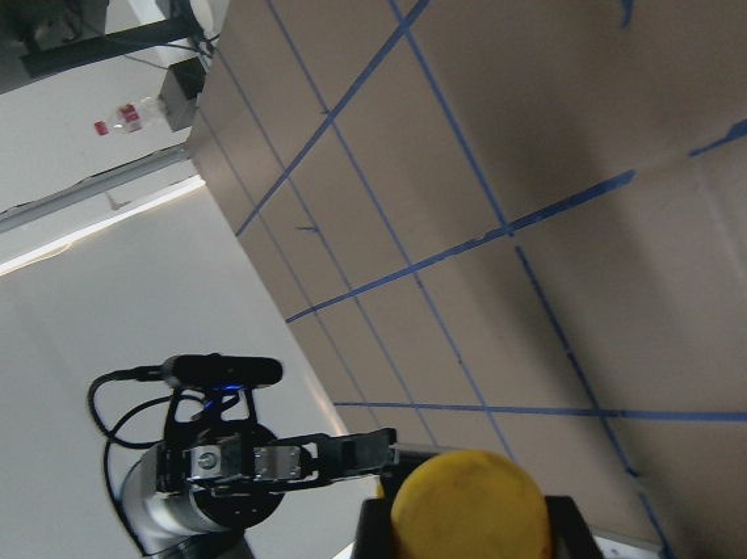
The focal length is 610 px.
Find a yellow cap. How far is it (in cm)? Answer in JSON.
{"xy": [471, 536], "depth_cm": 13.6}
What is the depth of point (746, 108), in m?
0.411
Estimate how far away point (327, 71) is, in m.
0.792
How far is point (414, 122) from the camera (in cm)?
70.4
